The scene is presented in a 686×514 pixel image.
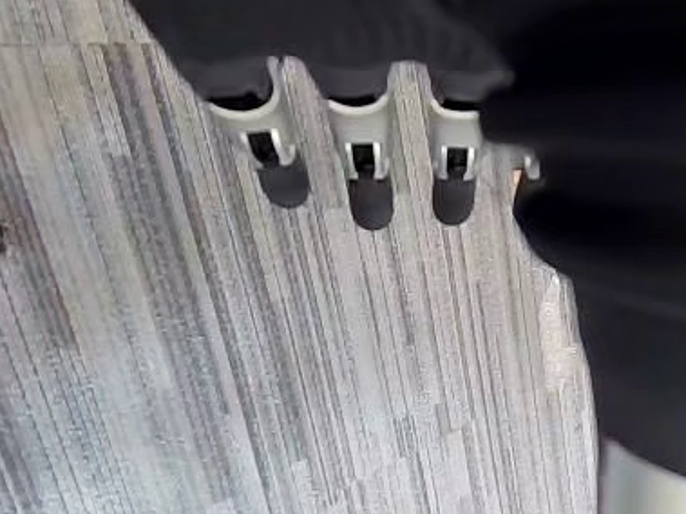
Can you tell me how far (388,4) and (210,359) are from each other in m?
0.617

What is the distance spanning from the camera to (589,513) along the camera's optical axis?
1.003 m

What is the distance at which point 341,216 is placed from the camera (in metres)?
0.732

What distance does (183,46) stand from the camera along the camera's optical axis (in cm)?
10.4

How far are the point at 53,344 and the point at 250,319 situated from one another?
19.5 centimetres

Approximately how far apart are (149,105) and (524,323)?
2.098 ft

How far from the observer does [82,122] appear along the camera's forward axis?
0.599 m

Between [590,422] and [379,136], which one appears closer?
[379,136]

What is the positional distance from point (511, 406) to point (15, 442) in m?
0.680

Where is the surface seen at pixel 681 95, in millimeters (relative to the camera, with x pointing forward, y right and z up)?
(51, 34, 16)

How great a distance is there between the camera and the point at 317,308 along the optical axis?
2.355 ft

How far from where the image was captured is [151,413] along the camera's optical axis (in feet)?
2.067

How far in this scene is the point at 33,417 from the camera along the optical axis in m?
0.584

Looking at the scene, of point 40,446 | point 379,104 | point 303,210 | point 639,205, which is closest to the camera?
point 639,205

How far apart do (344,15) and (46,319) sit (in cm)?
58.8

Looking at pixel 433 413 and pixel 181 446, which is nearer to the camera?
pixel 181 446

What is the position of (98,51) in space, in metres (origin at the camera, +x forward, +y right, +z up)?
(0.605, -0.239, 0.203)

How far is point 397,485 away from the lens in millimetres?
779

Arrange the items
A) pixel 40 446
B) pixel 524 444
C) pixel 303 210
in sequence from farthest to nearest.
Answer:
pixel 524 444 → pixel 303 210 → pixel 40 446

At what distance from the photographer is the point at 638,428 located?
70 millimetres

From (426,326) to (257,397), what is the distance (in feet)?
0.864

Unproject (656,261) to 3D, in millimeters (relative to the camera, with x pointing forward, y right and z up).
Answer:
(58, 36, 0)
